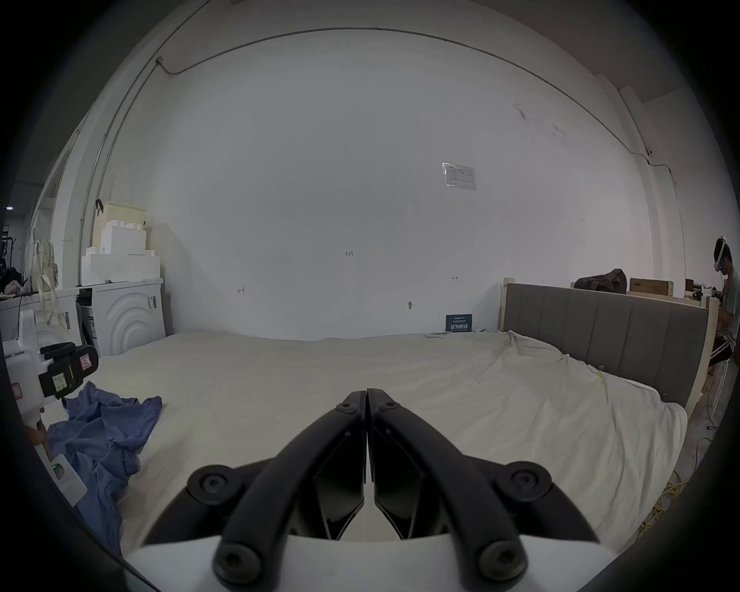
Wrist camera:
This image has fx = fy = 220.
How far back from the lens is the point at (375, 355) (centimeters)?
The point at (375, 355) sits about 89.2 cm away.
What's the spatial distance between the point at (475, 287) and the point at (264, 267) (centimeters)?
About 124.0 cm, straight-line.
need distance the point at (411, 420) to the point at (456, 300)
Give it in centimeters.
approx 126.2 cm
